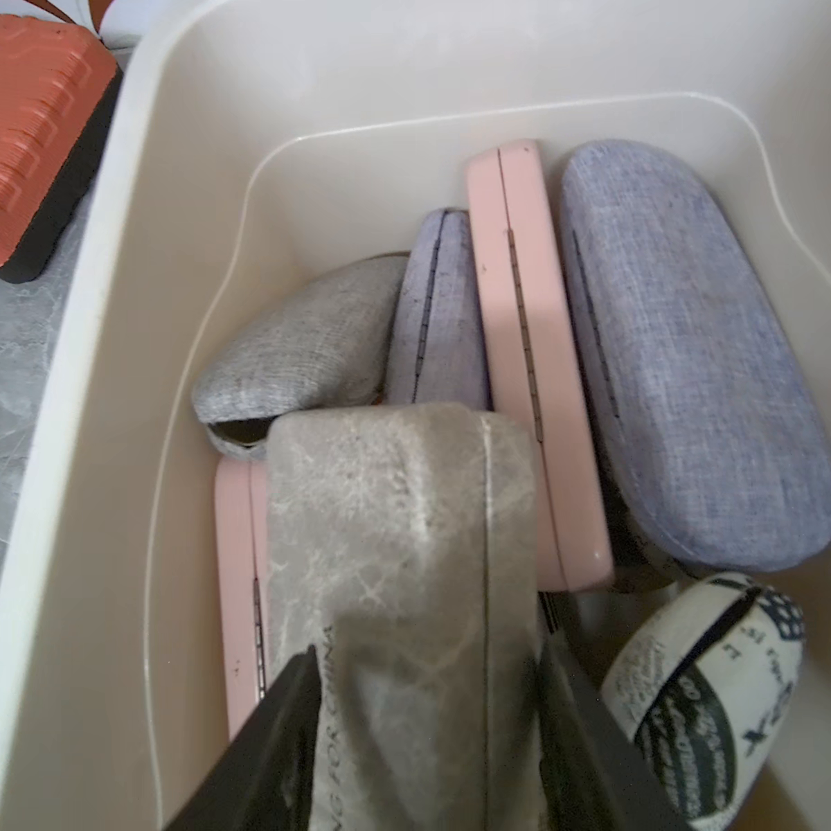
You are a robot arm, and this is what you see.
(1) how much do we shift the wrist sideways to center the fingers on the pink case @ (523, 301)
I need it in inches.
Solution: Right by 1.5 inches
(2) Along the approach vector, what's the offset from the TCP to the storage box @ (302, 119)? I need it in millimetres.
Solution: Approx. 157 millimetres
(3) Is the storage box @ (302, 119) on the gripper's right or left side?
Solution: Left
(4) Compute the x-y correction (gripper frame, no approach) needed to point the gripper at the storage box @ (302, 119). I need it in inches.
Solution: Left by 1.8 inches and up by 4.1 inches
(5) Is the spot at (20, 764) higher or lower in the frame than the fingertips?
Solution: Lower
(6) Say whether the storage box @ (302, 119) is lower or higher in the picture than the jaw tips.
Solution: Higher
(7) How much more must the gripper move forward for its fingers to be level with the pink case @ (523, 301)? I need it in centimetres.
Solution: Approx. 10.2 centimetres
